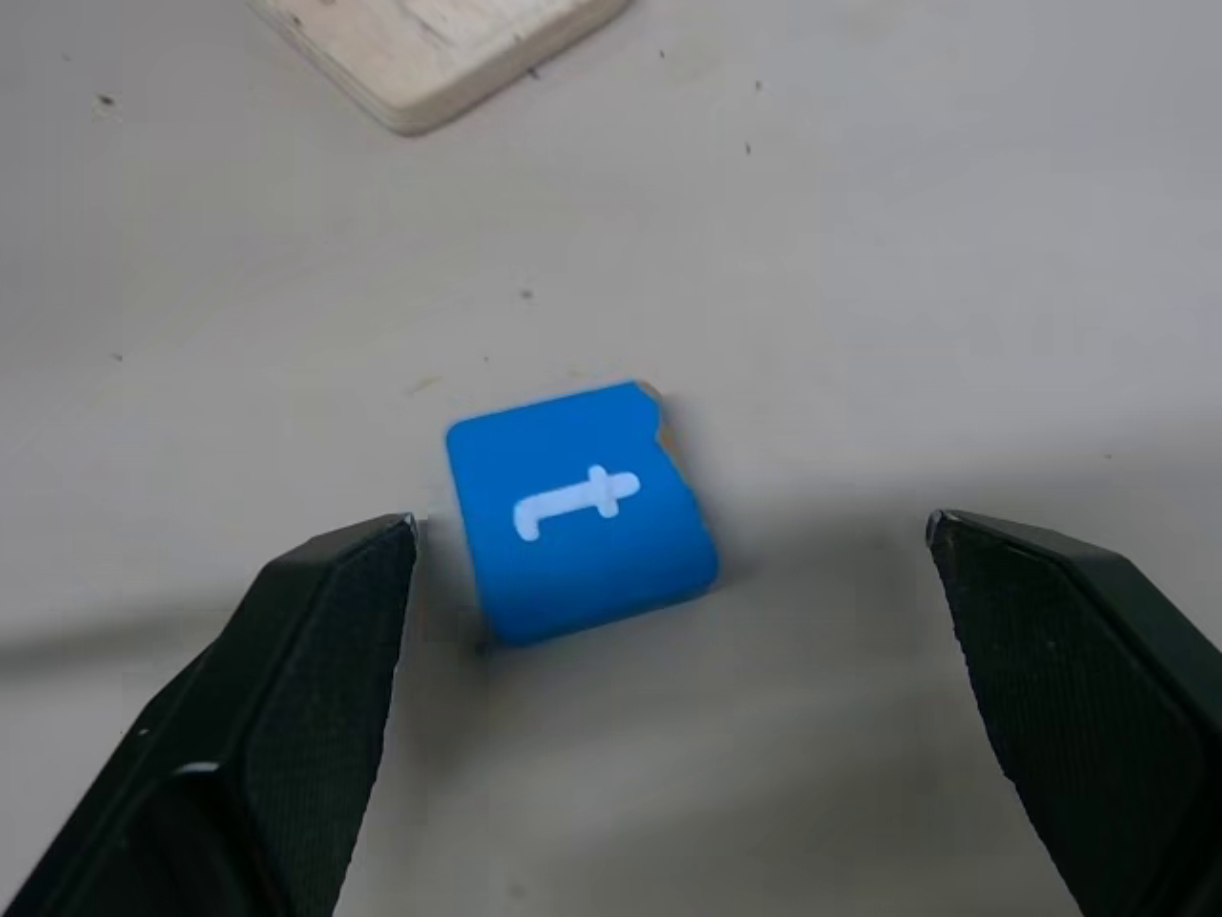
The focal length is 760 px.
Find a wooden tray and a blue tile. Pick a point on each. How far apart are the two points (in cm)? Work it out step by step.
Wooden tray: at (442, 50), depth ≈ 13.3 cm
Blue tile: at (583, 511), depth ≈ 9.6 cm
Gap in the image plane ≈ 8.3 cm
Depth gap = 13.3 − 9.6 = 3.7 cm
Straight-line distance = √(gap in the image plane² + depth gap²) = √(8.3² + 3.7²) = 9.1 cm
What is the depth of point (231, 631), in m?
0.066
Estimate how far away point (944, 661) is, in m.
0.095
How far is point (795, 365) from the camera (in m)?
0.114
